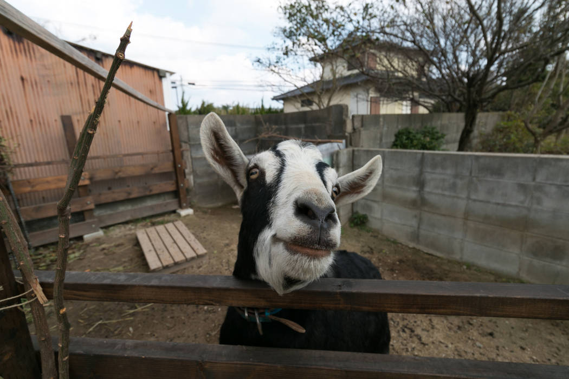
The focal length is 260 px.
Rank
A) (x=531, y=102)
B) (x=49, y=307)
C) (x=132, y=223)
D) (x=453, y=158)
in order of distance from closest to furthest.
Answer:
1. (x=49, y=307)
2. (x=453, y=158)
3. (x=132, y=223)
4. (x=531, y=102)

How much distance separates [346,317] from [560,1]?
316 inches

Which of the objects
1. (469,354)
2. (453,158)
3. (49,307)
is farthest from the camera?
(453,158)

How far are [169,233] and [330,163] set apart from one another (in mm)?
3636

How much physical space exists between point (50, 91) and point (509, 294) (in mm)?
7523

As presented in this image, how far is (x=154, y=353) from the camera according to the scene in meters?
1.34

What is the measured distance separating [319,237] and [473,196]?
4.26 m

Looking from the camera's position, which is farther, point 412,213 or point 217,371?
point 412,213

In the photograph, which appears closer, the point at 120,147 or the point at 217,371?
the point at 217,371

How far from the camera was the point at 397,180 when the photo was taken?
5.14m

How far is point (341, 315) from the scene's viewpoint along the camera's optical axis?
1.90m

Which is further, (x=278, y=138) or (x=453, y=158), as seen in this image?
(x=278, y=138)

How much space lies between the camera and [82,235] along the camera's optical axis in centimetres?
536

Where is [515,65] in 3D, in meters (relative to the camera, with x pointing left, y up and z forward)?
(-6.32, 3.39, 6.99)

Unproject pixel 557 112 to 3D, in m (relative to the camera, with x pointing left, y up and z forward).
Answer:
(-7.33, 2.06, 6.86)

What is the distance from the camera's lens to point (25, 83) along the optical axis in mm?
4973

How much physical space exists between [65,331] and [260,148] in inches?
287

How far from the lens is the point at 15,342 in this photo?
45.7 inches

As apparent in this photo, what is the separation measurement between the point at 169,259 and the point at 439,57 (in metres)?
8.56

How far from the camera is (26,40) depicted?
5215 millimetres

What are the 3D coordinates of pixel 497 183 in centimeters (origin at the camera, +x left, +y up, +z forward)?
(-329, 10, 394)

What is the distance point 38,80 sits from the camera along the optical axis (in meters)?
5.10

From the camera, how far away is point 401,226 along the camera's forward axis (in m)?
5.21
